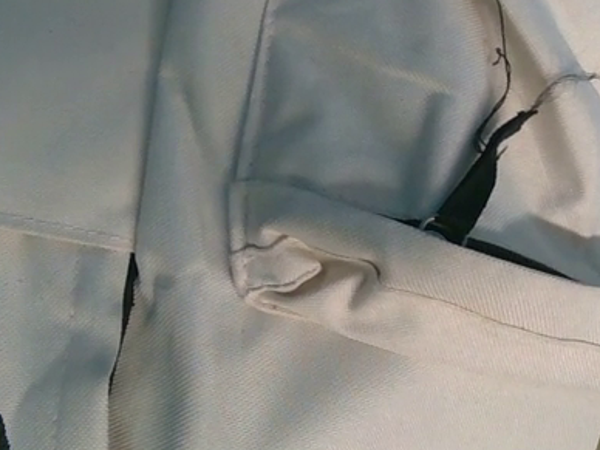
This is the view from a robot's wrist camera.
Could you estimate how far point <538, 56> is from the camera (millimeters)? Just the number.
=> 177
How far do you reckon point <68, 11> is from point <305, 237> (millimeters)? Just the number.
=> 90
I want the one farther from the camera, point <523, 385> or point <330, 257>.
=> point <523, 385>
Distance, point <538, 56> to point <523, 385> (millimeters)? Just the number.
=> 113
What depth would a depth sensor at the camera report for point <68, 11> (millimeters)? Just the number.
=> 165
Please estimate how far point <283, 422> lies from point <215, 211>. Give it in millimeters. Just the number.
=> 67
